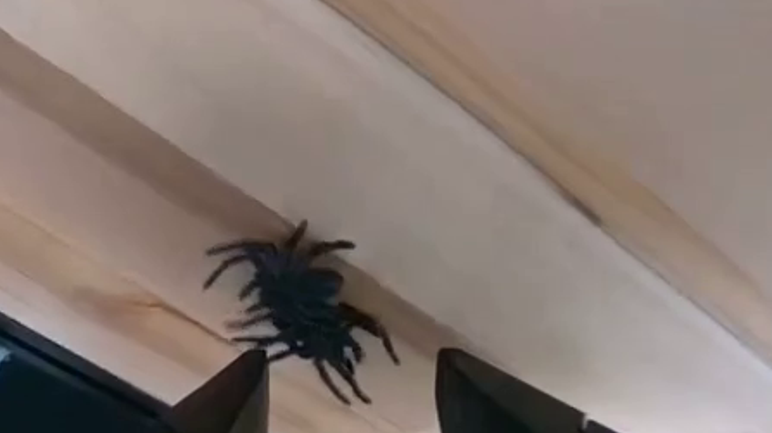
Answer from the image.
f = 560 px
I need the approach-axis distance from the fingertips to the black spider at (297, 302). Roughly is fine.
8mm
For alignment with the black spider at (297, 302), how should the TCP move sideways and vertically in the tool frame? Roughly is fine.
left 13mm / up 11mm
